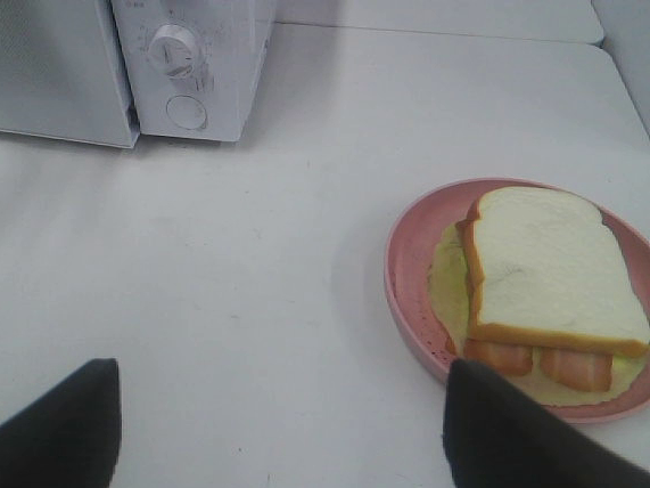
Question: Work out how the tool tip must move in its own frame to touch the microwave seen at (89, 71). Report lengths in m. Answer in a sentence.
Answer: The move that takes the tool tip to the microwave, in its own frame, is 0.157 metres left, 0.042 metres up and 0.407 metres forward.

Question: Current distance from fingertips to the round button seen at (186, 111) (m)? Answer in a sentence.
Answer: The straight-line distance between the gripper tips and the round button seen at (186, 111) is 0.420 metres.

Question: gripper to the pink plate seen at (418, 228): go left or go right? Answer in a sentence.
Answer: Relative to the gripper, the pink plate is on the right.

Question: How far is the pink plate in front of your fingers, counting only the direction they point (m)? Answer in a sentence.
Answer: Ignoring sideways offset, the pink plate is ahead of the fingertips along the gripper's axis by 0.328 metres.

